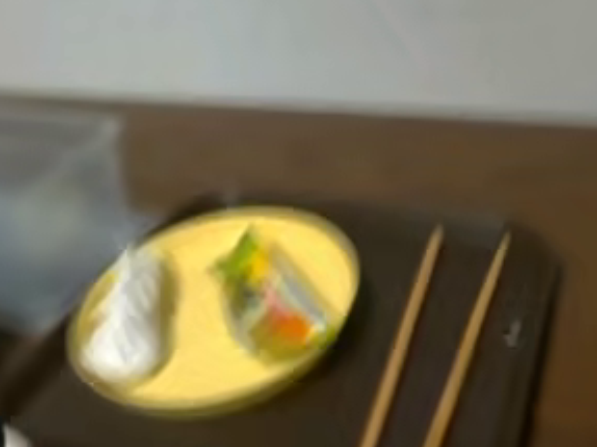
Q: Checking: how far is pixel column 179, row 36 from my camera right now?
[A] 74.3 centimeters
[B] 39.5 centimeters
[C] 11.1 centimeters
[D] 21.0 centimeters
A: [A]
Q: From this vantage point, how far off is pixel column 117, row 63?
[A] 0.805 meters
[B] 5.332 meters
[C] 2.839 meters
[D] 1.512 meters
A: [A]
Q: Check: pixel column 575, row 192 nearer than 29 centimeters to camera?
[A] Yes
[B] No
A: [B]
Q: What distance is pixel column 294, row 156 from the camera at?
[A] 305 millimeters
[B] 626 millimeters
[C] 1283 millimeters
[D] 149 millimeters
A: [B]
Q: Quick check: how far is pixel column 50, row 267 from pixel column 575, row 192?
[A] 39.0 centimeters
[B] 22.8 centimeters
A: [A]
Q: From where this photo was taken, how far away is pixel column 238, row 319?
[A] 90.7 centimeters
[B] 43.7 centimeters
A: [B]
